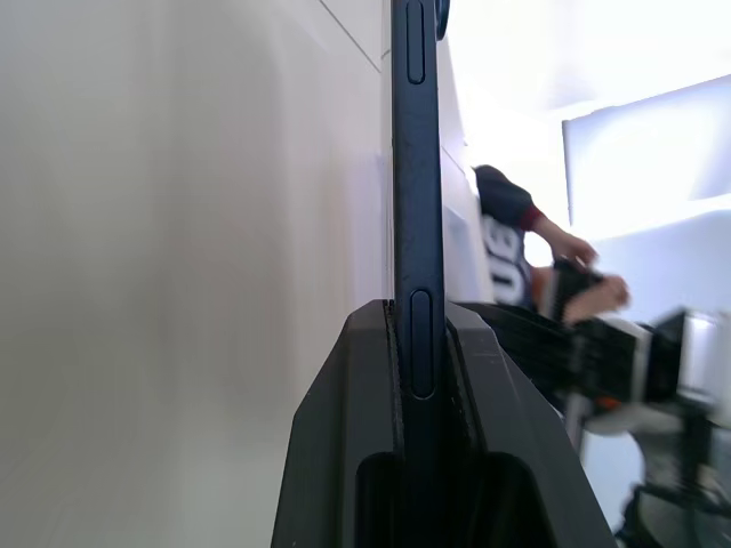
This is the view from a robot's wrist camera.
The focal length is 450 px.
Checking: how far is point (x=631, y=336) from my camera right now, in centimeters?
=> 24.6
Checking: how far is point (x=452, y=311) from my camera right now, in centimeters?
=> 8.6
Checking: how far is point (x=410, y=518) from my camera right now, in centimeters?
=> 6.8
Checking: how far is point (x=404, y=32) from my camera right now, in centimeters?
=> 8.9
Checking: how far is point (x=604, y=320) from my camera right now, in centimeters?
=> 25.4
Checking: how far is point (x=401, y=54) from my camera right now, in centimeters?
=> 8.8
